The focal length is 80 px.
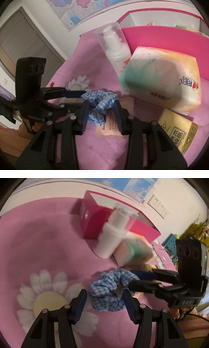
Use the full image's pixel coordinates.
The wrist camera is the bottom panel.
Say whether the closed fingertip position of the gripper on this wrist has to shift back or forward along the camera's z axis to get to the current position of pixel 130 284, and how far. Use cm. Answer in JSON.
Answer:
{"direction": "back", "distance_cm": 2.0}

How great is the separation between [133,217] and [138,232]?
11.3 centimetres

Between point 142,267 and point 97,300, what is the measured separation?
0.507 feet

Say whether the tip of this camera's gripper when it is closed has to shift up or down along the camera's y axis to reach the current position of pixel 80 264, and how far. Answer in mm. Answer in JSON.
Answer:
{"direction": "up", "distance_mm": 44}

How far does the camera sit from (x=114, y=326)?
0.367 ft

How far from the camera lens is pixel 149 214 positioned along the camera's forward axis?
0.381 meters

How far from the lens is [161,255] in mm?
361

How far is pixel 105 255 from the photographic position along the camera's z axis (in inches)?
6.62

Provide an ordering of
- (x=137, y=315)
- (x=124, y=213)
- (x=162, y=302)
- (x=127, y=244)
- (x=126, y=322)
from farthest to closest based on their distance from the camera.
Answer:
(x=162, y=302)
(x=127, y=244)
(x=126, y=322)
(x=124, y=213)
(x=137, y=315)

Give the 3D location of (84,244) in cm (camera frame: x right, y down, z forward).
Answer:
(-4.6, -5.9, 17.7)

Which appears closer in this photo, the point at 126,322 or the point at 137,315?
the point at 137,315

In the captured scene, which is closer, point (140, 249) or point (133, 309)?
point (133, 309)

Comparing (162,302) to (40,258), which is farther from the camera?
(162,302)

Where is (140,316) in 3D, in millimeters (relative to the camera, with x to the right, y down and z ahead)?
(34, 43, 61)

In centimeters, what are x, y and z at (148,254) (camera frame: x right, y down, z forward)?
(10.7, -3.8, 17.5)

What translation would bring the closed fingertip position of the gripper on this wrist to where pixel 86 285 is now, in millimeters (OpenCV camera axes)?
(-31, -9, 1)

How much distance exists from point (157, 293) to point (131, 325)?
0.084m

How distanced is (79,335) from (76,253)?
0.483 ft

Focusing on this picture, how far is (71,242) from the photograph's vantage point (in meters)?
0.163

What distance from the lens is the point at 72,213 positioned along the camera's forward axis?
233 mm

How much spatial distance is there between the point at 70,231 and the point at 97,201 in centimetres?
18.1

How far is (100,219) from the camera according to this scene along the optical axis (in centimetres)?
14.7

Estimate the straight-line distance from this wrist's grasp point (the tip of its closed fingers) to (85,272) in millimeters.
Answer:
47

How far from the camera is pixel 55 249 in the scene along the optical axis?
0.455 feet

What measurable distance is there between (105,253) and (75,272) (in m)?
0.072

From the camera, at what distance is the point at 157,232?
0.751 ft

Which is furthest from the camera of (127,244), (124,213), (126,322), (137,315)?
(127,244)
